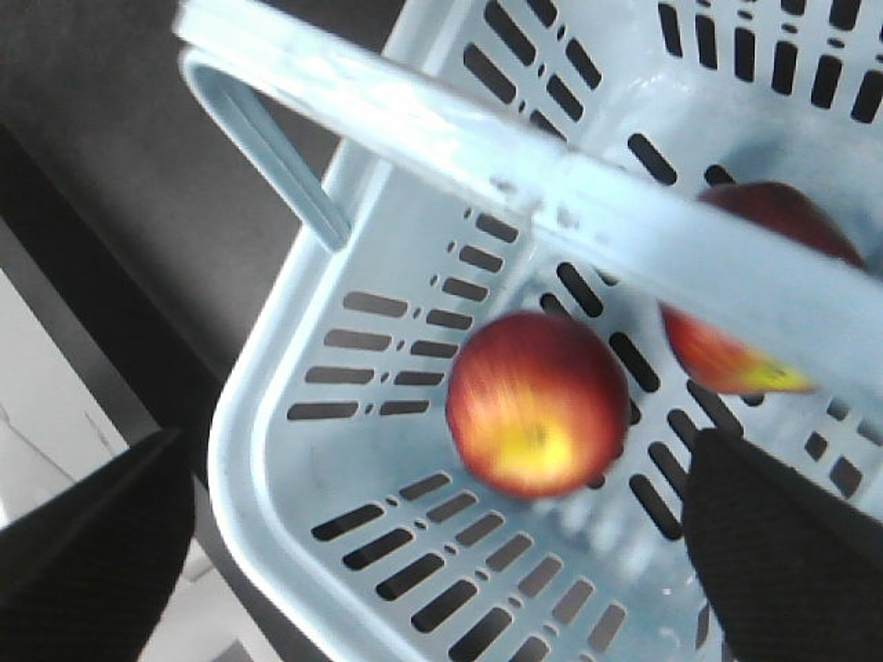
How far must the arm move sideways so the gripper is aligned with the handle located at (792, 302) (meters)? Right by 0.050 metres.
Lateral offset, tool tip to the apple located at (538, 392) (meters)? Right by 0.036 metres.
Distance from the jaw tips to the apple located at (538, 392) along the approach axis (meters)? 0.137 metres.
Is the gripper lined up with the basket to within 0.05 metres? No.
Need depth of the handle located at (792, 302) from the camera. (in meters) 0.101 metres.
To aim at the handle located at (792, 302), must I shift up or down in what my camera sees? Up.
